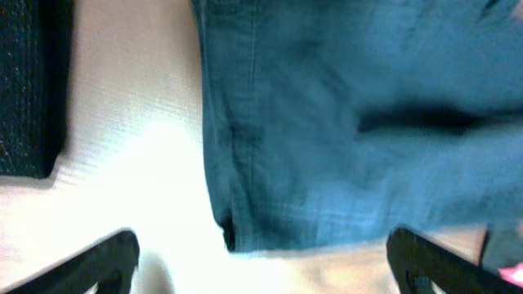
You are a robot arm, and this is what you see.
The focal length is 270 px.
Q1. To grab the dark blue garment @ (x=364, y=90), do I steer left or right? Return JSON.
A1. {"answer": "right"}

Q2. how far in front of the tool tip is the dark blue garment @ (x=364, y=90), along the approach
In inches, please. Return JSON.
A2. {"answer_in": 7.1}

